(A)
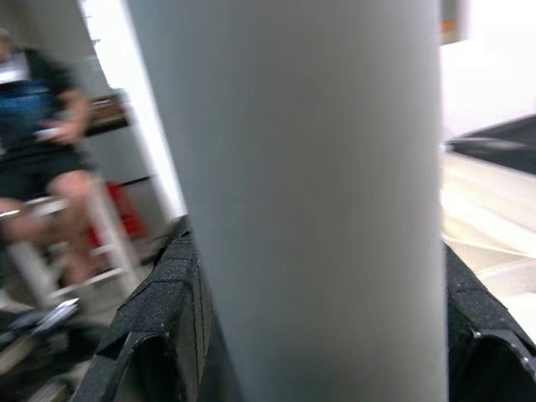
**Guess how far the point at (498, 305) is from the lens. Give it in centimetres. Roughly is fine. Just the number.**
7

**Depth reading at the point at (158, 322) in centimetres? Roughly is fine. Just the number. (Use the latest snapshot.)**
6

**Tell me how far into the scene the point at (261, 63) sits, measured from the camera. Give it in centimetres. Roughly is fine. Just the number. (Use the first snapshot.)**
5

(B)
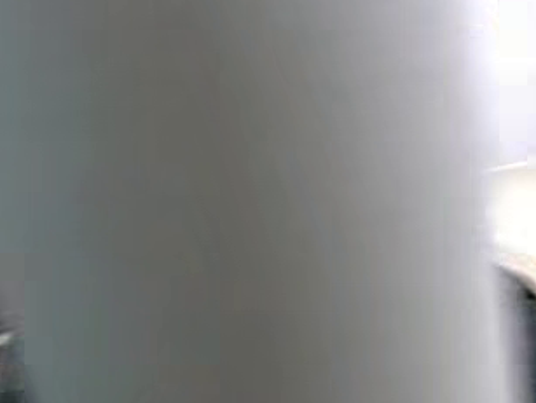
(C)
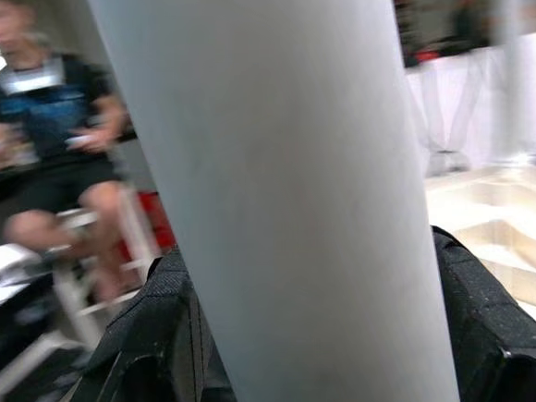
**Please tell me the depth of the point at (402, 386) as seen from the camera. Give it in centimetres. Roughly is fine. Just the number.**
6

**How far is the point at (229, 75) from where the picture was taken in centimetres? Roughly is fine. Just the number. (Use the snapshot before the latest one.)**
5

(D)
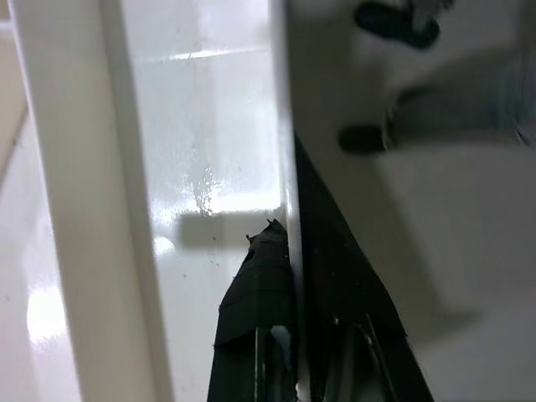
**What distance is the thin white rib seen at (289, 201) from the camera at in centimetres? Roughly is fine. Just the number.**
8

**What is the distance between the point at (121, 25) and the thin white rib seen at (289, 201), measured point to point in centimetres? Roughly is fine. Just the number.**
12

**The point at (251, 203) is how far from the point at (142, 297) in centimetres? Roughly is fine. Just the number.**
8

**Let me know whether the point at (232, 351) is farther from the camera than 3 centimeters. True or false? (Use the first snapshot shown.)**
True

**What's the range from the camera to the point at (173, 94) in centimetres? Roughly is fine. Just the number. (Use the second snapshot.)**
5

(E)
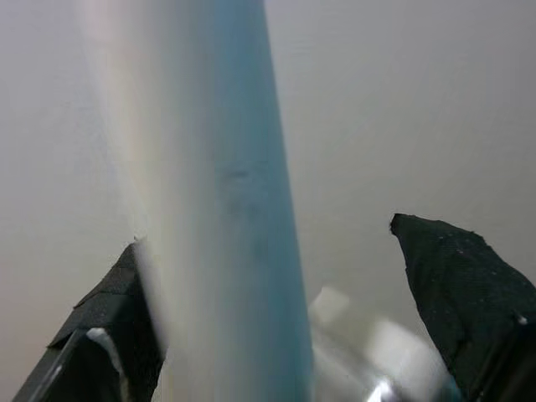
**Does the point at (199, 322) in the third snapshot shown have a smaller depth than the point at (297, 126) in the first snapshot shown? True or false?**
False

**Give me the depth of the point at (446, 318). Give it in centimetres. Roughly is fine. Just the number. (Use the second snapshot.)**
6

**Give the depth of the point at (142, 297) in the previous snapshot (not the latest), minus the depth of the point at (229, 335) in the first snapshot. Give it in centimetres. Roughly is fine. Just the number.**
11

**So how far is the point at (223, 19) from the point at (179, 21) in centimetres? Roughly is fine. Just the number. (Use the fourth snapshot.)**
2

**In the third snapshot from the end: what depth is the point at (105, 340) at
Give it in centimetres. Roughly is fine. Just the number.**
7

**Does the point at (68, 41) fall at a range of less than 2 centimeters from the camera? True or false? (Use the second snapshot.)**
False

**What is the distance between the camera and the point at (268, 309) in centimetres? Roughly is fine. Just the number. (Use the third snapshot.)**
6

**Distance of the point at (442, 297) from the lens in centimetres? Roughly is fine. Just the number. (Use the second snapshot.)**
6

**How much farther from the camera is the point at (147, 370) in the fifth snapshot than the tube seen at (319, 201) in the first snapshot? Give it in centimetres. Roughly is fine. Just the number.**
2

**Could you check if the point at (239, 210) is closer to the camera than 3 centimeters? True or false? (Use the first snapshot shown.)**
False

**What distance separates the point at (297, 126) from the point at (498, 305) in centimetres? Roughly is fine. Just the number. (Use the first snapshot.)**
5

